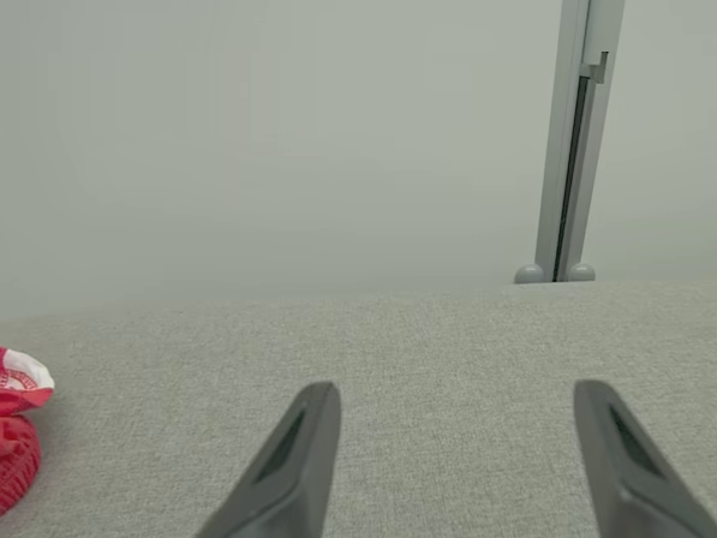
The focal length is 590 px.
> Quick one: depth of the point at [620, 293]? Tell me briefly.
About 430 mm from the camera.
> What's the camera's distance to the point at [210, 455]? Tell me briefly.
Its depth is about 285 mm.
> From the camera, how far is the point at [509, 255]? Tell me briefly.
Maybe 783 mm.
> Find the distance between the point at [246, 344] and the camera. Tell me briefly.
Roughly 390 mm.
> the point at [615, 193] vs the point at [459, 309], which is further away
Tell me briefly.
The point at [615, 193] is further.
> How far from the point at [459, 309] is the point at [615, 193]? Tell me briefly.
437 mm or so.
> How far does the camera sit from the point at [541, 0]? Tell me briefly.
I'd say 659 mm.
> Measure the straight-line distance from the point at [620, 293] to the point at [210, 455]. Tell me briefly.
I'd say 315 mm.
